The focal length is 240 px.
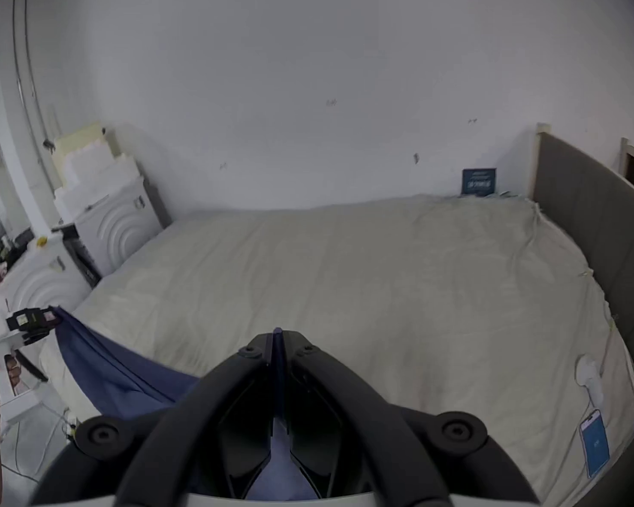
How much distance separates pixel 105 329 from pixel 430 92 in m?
1.567

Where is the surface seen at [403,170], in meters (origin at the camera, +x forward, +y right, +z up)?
(1.019, 0.399, 0.361)

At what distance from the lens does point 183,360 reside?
54.9 centimetres

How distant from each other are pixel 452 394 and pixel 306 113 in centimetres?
109.8

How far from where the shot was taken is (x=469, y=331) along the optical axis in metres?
0.487

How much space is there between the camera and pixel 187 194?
137.3cm

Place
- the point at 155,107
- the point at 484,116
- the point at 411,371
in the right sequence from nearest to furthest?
the point at 411,371, the point at 484,116, the point at 155,107

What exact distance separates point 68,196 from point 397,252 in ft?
5.121

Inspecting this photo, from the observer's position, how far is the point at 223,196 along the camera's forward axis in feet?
4.326

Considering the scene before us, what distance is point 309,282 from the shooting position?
28.81 inches

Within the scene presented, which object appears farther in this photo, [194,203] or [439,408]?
[194,203]

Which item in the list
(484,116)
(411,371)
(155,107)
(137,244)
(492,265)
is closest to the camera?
(411,371)

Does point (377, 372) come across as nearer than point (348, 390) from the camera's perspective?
No

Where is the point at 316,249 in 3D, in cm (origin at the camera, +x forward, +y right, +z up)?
(86.6, -0.2, 1.4)

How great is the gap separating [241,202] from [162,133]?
67.0 cm

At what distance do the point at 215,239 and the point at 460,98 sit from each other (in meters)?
1.247

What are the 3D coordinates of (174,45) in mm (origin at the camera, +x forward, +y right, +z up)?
(780, -695, 1063)

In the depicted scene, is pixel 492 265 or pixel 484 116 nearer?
pixel 492 265

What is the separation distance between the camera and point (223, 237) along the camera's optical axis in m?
1.068

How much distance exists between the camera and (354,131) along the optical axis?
3.152 ft

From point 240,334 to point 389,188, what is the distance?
0.884 metres

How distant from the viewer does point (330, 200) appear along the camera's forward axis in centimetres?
119.2

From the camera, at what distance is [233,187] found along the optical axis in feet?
4.152
